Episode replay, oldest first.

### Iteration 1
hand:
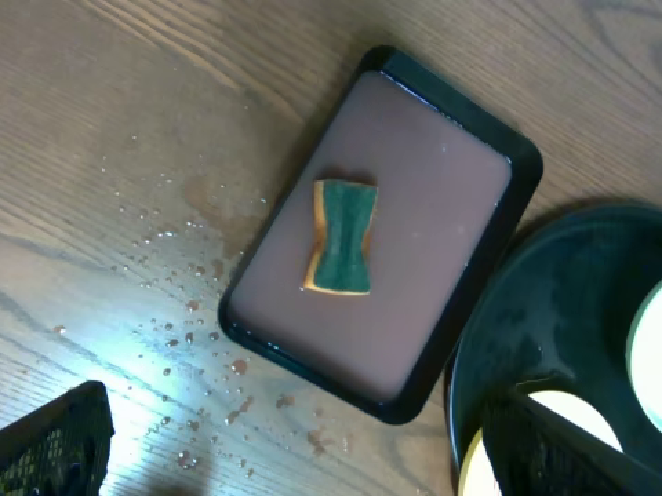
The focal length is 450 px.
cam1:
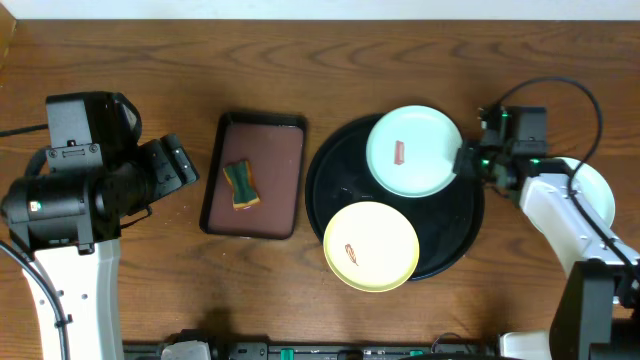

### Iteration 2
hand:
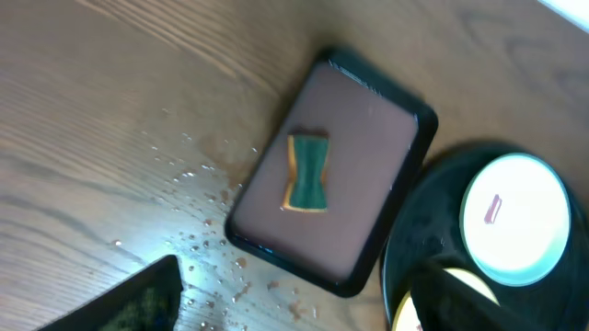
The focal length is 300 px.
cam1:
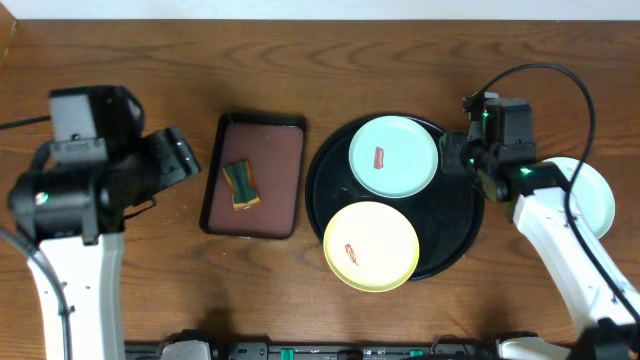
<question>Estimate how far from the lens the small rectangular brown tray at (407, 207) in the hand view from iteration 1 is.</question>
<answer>That's 40.9 centimeters.</answer>
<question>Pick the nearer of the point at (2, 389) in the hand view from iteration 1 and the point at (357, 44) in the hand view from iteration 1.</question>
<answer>It looks like the point at (2, 389) in the hand view from iteration 1 is nearer.</answer>
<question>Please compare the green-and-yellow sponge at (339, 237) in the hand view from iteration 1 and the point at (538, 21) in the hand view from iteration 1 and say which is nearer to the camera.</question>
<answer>The green-and-yellow sponge at (339, 237) in the hand view from iteration 1 is closer.</answer>
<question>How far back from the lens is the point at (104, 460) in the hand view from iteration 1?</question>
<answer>Estimated at 8.9 centimeters.</answer>
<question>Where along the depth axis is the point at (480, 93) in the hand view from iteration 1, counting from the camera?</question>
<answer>43.3 centimeters from the camera.</answer>
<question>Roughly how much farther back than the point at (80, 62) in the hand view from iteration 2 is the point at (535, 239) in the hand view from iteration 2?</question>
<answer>That's about 10.7 centimeters.</answer>
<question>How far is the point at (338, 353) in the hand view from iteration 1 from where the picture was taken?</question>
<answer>Close to 39.2 centimeters.</answer>
